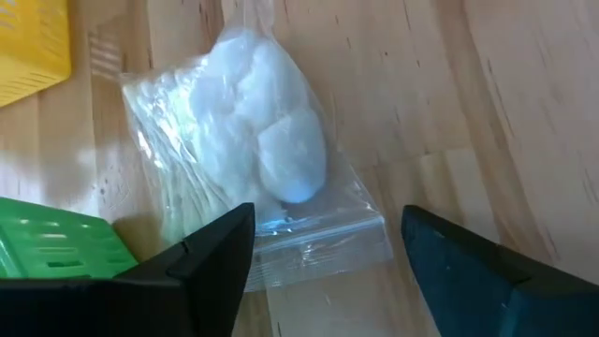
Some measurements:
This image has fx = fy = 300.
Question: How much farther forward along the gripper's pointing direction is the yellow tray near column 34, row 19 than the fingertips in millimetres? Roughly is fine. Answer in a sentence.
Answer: The forward offset of the yellow tray near column 34, row 19 from the gripper's fingertips along the gripper's pointing direction is 74 mm.

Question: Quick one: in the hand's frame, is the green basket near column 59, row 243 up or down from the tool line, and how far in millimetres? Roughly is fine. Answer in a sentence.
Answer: On the wrist cam picture, the green basket near column 59, row 243 is away from where the fingers aim, vertically, by 10 mm down.

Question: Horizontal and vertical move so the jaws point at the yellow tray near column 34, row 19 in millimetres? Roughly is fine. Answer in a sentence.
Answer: The planar move that aligns the end effector with the yellow tray near column 34, row 19 is 147 mm left and 76 mm up.

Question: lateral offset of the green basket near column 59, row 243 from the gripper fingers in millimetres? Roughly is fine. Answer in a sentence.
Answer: To be in line with the green basket near column 59, row 243, the fingertips should slide 103 mm left.

